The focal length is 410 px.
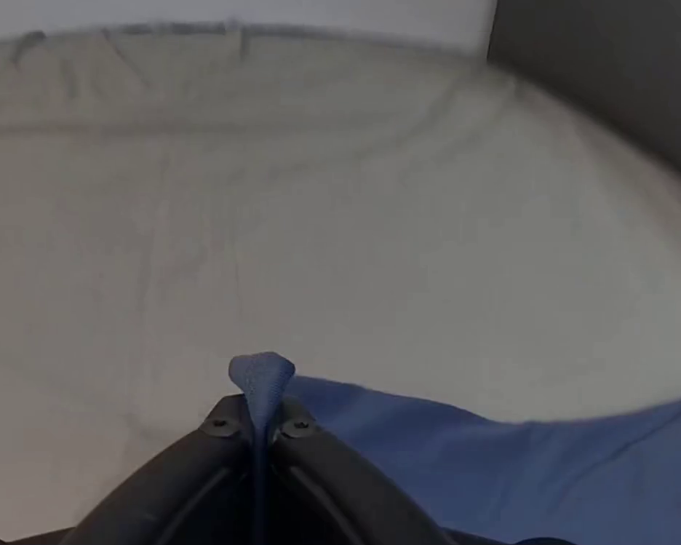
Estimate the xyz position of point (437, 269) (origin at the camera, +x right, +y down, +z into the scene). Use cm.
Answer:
(8.4, -0.1, 35.4)

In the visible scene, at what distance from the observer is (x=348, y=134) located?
512 millimetres

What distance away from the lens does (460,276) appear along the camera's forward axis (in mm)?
353

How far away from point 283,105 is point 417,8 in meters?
0.752

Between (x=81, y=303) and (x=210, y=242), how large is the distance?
11.3 centimetres

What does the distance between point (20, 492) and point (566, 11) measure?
4.216 ft

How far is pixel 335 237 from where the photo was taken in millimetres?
356

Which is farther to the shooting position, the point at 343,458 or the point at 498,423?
the point at 498,423

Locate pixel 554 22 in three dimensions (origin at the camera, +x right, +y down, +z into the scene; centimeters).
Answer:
(60.4, -62.3, 88.6)

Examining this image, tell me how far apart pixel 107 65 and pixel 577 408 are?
78.3 centimetres

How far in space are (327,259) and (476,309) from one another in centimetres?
12.8

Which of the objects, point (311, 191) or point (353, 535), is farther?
point (311, 191)

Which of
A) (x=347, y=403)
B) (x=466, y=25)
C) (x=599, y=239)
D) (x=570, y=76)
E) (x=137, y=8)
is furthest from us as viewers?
(x=466, y=25)

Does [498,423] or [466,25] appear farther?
[466,25]

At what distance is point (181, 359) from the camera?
23.8cm

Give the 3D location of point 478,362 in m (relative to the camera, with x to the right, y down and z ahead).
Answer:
(0.100, 0.066, 0.289)

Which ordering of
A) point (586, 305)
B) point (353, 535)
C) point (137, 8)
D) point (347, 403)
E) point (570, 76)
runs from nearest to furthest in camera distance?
point (353, 535) → point (347, 403) → point (586, 305) → point (137, 8) → point (570, 76)

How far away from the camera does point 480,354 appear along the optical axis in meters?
0.295

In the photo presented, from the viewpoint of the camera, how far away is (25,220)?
0.281 meters

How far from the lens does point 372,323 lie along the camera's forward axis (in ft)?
0.968

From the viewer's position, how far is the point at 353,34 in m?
1.001

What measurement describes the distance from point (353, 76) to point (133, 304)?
24.14 inches

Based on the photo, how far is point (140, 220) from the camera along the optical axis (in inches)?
12.41
